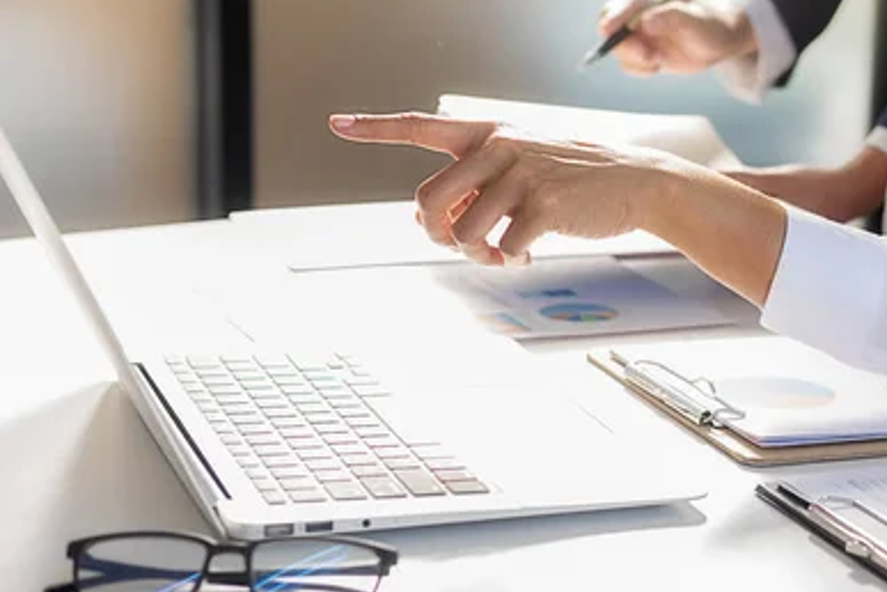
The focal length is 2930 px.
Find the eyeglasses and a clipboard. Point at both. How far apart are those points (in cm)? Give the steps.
Eyeglasses: pixel (264, 574), depth ≈ 116.9 cm
Clipboard: pixel (752, 455), depth ≈ 135.3 cm
Gap in the image plane ≈ 20.3 cm
Depth gap = 135.3 - 116.9 = 18.4 cm
Distance = sqrt(gap in the image plane^2 + depth gap^2) = sqrt(20.3^2 + 18.4^2) = 27.4 cm
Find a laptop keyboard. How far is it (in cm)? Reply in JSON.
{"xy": [315, 430], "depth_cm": 131.4}
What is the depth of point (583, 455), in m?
1.310
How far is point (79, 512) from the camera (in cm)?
125.3
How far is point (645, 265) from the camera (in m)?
1.776
